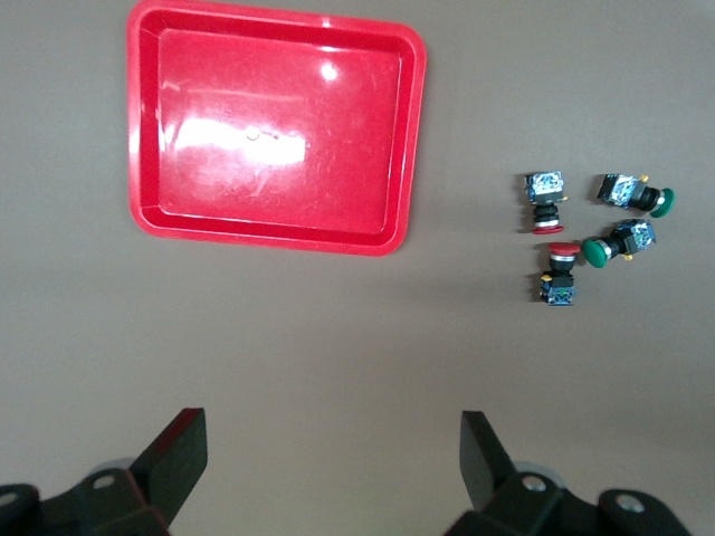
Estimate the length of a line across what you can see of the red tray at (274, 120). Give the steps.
Physical size: about 33.2 cm
Edges: (129, 114), (416, 141)
Size in the image = sqrt((416 - 129)^2 + (141 - 114)^2) = 288 px
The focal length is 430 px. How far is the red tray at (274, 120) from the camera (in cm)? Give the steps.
Distance from the camera = focal length * physical size / size in the image = 430 * 33.2 / 288 = 49.6 cm
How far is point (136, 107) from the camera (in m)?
0.491
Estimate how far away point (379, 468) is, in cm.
63.7
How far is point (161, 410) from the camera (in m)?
0.607
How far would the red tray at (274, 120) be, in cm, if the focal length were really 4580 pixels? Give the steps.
Distance from the camera = focal length * physical size / size in the image = 4580 * 33.2 / 288 = 528.0 cm
